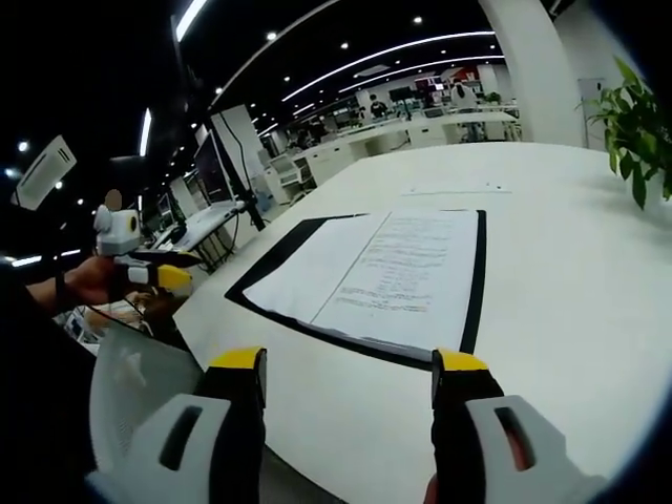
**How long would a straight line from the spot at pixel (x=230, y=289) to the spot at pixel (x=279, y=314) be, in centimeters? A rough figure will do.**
I get 22 centimetres.

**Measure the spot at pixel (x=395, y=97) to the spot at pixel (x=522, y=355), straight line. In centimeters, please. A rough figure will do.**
My estimate is 607 centimetres.

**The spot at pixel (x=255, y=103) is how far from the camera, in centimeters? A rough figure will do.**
I'd say 416 centimetres.

